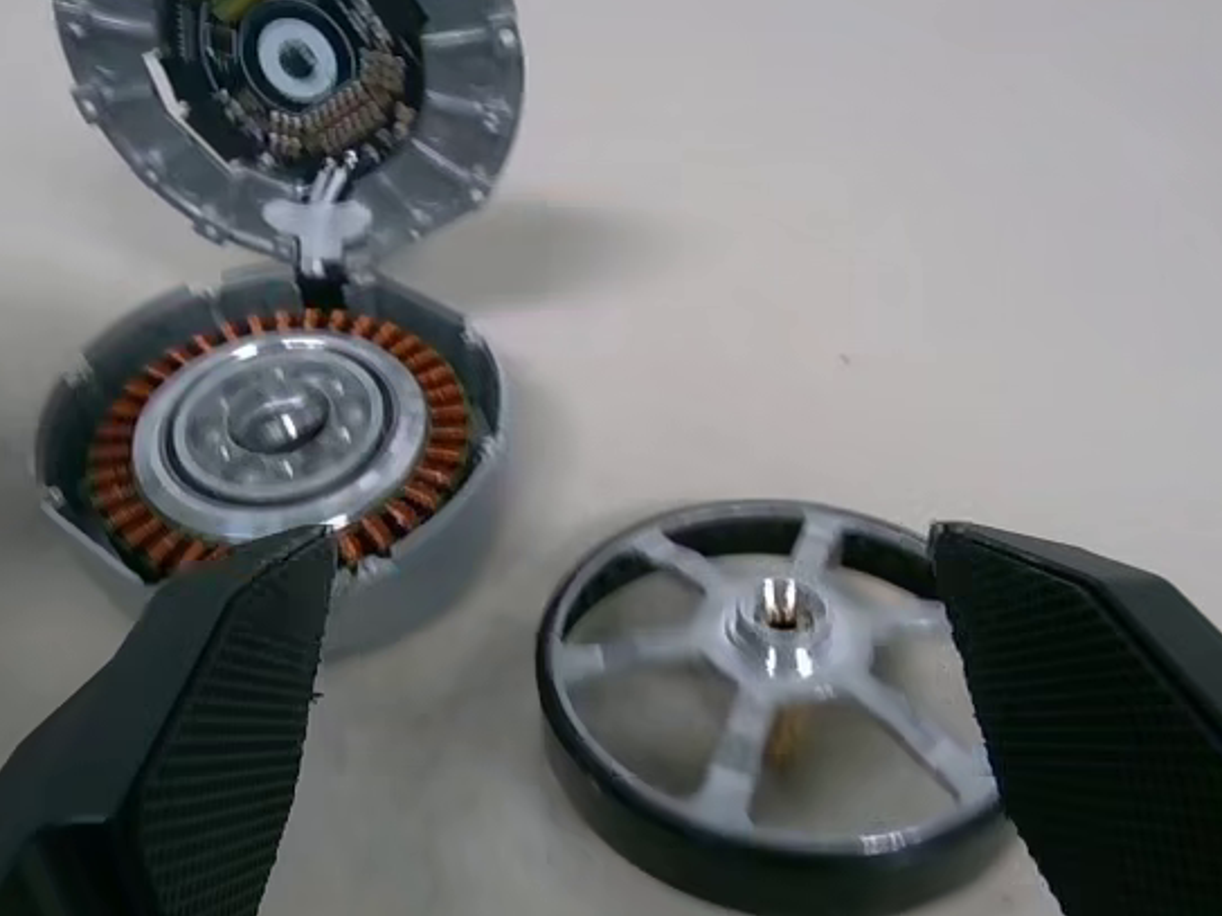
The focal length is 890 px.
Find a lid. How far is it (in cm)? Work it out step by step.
Location: (307, 79)
Edges: (75, 87), (520, 87)
Apparent size = 520 − 75 = 445 px
Real size ≈ 9.1 cm
Depth = focal length × real size ÷ apparent size = 890 × 9.1 ÷ 445 = 18.2 cm
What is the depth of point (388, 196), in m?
0.20
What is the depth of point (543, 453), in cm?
20.9
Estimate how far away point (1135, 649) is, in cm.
6.9
